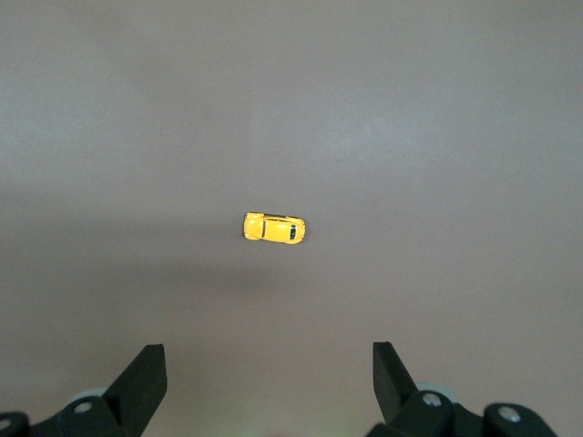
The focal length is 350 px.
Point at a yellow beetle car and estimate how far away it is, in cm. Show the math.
Location: (286, 229)
Edge pixels: (243, 224), (304, 231)
Size in pixels = sqrt((304 - 243)**2 + (231 - 224)**2) = 61 px
Actual size ~ 10.3 cm
Distance from the camera = focal length * actual size / size in pixels = 350 * 10.3 / 61 = 59.1 cm
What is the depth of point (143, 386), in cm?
13.1
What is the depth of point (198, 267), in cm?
65.0
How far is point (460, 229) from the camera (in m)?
0.62
